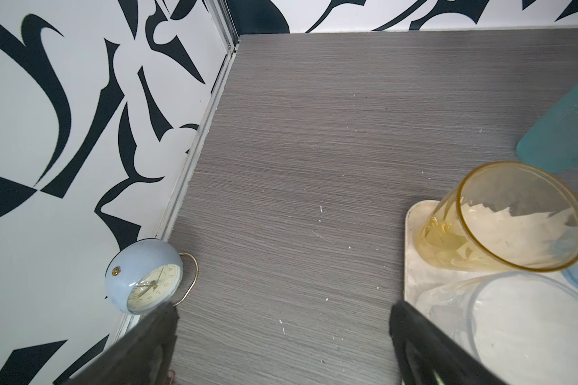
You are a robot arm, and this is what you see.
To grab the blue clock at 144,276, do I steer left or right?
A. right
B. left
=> B.
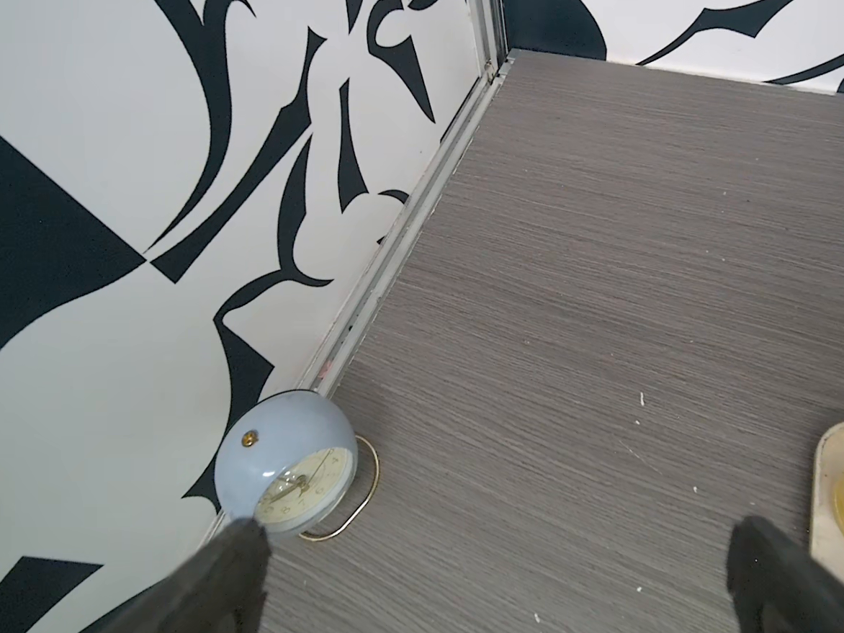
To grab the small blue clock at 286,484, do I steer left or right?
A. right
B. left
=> B.
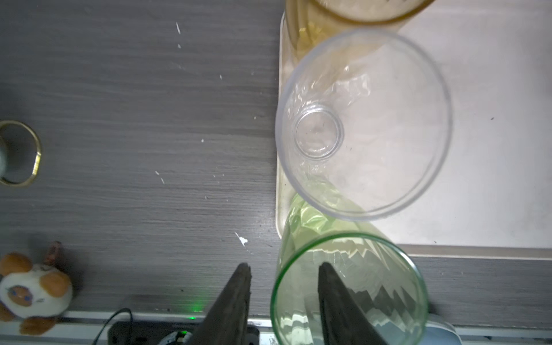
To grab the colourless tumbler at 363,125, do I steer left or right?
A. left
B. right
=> B.
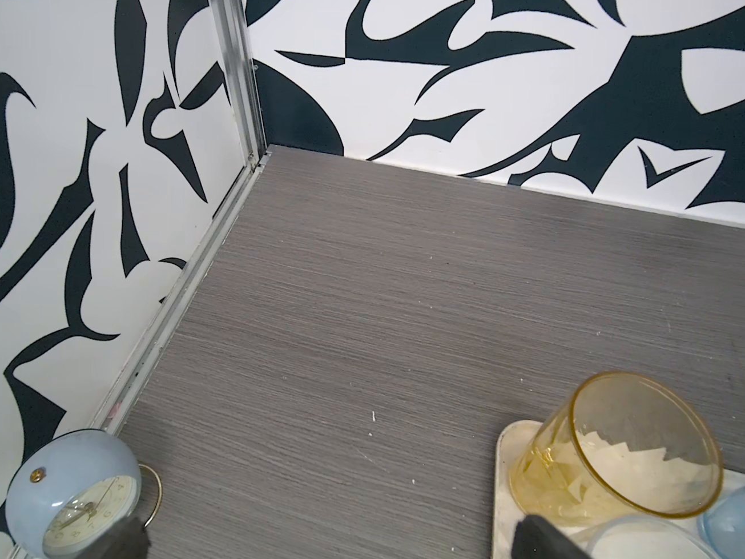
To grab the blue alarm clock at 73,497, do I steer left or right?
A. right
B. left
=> B.
